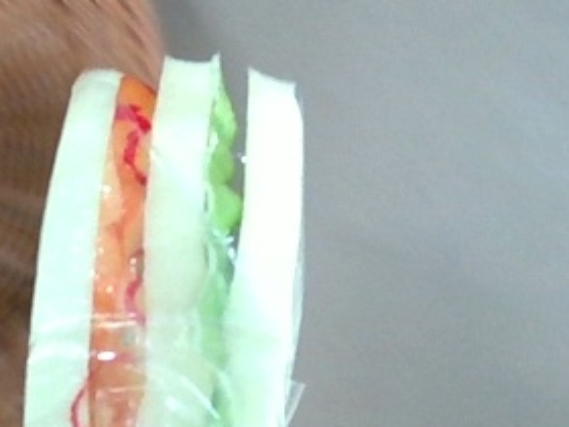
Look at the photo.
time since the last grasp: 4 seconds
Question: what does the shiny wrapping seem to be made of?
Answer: it looks like thin clear plastic.

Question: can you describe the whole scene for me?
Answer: a layered sandwich, probably a toy, stands upright in the left half of the view with pale slices around an orange-red layer and a green one. it looks wrapped in clear plastic. behind it is a plain grey surface, with a blurry brown area along the left side.

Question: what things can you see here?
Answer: a wrapped toy-like sandwich, grey surface, brown area

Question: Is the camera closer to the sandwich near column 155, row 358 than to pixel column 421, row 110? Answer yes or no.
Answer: Yes

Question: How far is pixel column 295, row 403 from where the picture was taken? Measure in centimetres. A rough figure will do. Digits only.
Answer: 36

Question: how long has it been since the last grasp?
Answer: it's been 4 seconds since the last grasp.

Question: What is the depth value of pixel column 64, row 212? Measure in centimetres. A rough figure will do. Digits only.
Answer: 13

